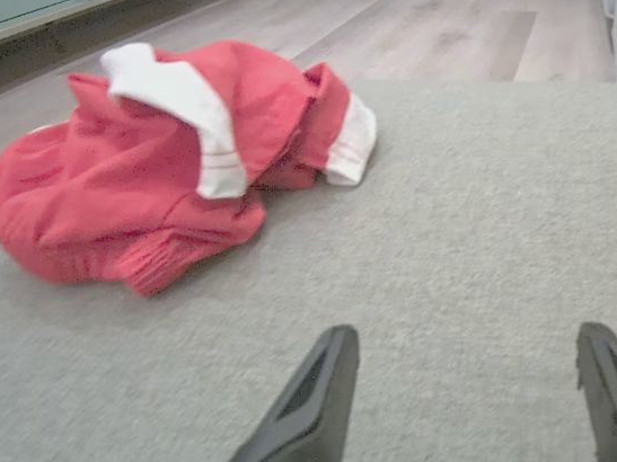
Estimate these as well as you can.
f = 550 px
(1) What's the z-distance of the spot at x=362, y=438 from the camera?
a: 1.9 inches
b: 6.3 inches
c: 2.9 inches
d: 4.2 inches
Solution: b
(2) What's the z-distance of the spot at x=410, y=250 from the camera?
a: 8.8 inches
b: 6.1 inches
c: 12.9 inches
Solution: a
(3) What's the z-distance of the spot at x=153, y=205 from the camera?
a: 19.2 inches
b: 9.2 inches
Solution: b
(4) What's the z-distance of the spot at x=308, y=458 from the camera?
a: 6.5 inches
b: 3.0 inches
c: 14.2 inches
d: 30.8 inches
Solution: b
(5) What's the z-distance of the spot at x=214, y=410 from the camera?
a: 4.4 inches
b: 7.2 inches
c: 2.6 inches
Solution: b
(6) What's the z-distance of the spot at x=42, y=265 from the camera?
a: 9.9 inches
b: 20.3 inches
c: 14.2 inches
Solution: a
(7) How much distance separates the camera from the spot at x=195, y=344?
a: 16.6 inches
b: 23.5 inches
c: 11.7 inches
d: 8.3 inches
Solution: d
